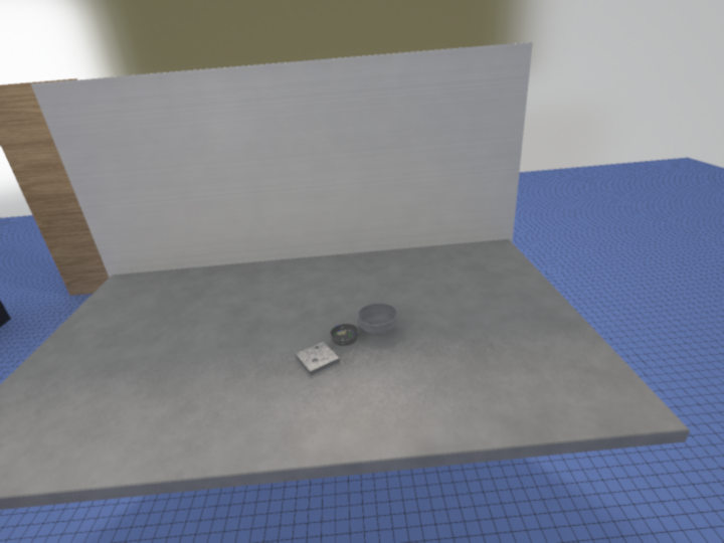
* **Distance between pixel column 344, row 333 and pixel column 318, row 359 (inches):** 4.3 inches
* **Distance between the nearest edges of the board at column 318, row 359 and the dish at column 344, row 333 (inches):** 0.7 inches
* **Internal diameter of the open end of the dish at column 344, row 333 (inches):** 2.4 inches
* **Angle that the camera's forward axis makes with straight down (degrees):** 62°
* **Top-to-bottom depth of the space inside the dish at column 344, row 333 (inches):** 0.6 inches
